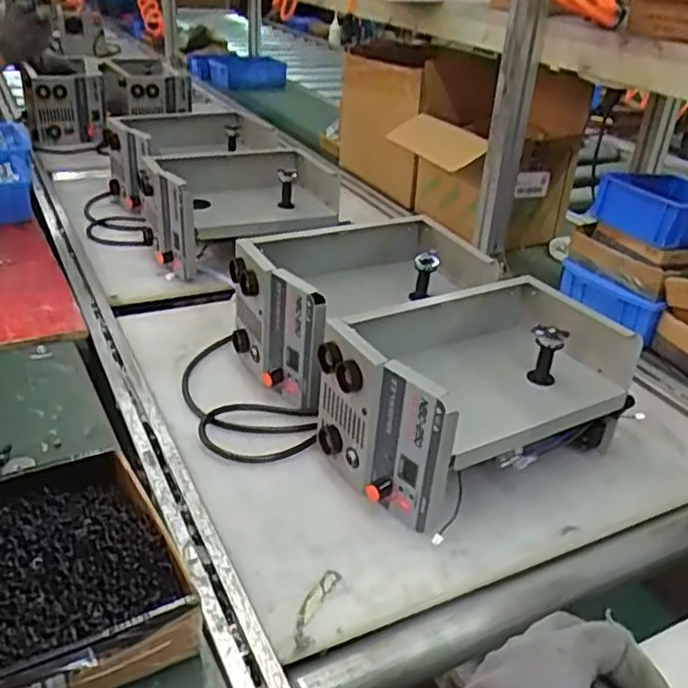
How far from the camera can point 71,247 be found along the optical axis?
122.4 cm

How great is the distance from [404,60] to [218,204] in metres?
0.54

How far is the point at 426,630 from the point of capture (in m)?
0.59

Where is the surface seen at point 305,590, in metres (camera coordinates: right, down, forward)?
(-0.033, 0.209, 0.594)

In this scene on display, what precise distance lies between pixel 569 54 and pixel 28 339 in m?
0.86

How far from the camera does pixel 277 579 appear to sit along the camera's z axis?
599 mm

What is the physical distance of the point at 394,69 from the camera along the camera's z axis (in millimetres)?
1415

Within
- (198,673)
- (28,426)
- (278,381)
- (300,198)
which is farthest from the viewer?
(300,198)

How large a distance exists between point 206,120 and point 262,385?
75.1cm

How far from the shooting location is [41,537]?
0.56m

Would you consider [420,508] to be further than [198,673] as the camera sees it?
Yes

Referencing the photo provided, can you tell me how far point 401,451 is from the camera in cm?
64.6

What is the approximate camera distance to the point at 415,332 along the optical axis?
75.9 centimetres

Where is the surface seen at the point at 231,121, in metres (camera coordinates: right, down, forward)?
(-0.225, -0.447, 1.406)

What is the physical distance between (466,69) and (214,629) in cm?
109.5

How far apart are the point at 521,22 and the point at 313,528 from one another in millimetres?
816

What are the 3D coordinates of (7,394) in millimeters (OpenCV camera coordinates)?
(-378, 57, 788)

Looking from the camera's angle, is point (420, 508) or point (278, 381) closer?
point (420, 508)

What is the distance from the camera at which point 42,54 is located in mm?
1587

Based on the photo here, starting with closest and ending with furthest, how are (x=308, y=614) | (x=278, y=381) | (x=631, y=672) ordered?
(x=631, y=672) < (x=308, y=614) < (x=278, y=381)

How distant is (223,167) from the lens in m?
1.14

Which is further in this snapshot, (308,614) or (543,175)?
(543,175)

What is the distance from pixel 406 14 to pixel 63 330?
3.072 ft
